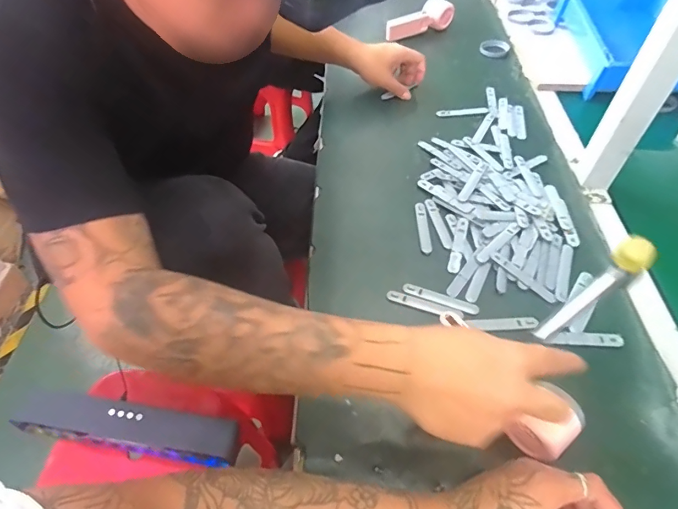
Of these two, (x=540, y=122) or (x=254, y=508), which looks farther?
(x=540, y=122)

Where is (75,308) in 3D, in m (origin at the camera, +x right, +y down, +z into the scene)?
(-0.214, 0.044, 0.343)

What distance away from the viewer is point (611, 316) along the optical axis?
1.796 feet

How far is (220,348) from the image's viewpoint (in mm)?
333

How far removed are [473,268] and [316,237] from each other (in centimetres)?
21.6

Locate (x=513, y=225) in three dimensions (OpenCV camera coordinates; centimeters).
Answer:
(24.2, -4.2, 63.4)

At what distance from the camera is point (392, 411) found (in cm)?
48.7

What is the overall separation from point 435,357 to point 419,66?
2.111 feet

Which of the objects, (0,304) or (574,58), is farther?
(0,304)

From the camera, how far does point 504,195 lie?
2.192ft

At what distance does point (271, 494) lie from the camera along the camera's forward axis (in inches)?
14.66

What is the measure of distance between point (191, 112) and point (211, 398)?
1.617 ft

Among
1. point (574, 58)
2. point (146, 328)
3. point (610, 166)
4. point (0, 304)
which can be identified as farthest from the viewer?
point (0, 304)

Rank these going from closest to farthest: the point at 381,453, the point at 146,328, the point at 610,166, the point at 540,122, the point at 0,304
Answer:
the point at 146,328
the point at 381,453
the point at 610,166
the point at 540,122
the point at 0,304

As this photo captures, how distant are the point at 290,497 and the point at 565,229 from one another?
19.79 inches

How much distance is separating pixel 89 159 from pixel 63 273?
0.205 metres

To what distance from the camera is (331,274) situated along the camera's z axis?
59.6 cm

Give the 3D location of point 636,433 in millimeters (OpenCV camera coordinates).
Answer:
(297, 179, 470)

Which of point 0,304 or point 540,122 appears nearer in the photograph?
point 540,122

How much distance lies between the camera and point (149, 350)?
338 millimetres

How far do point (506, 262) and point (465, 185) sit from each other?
0.142 meters

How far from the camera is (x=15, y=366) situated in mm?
1199

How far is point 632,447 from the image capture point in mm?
466
